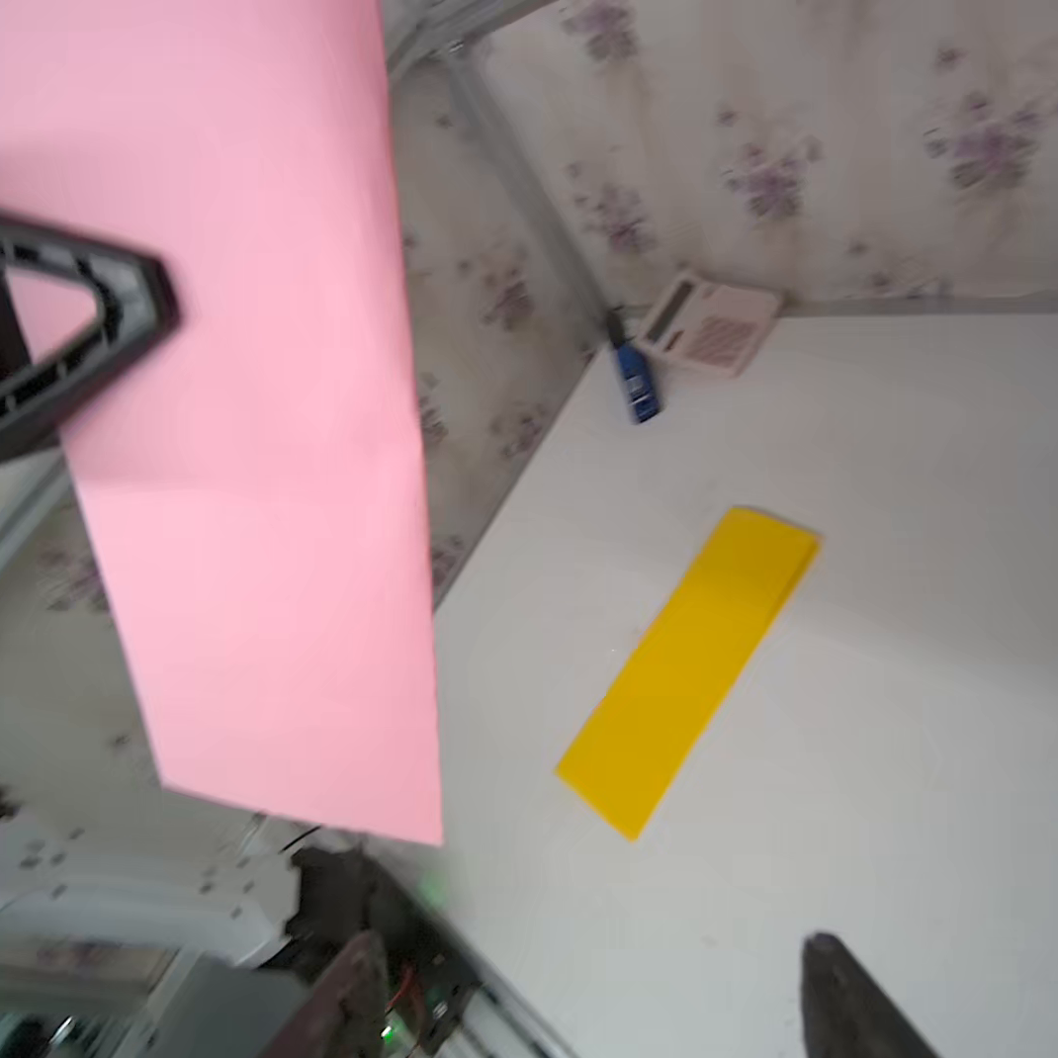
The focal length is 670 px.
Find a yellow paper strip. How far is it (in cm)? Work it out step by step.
Pixel: (650, 719)
Endpoints: (594, 807), (775, 519)
Size in pixels = √((775 - 594)² + (807 - 519)²) = 340 px
True size ≈ 29.9 cm
Distance = focal length × true size / size in pixels = 670 × 29.9 / 340 = 58.9 cm
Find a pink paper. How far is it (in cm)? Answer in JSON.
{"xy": [182, 130], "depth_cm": 15.2}
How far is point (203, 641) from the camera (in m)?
0.206
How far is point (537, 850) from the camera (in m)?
0.591
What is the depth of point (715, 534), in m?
0.660
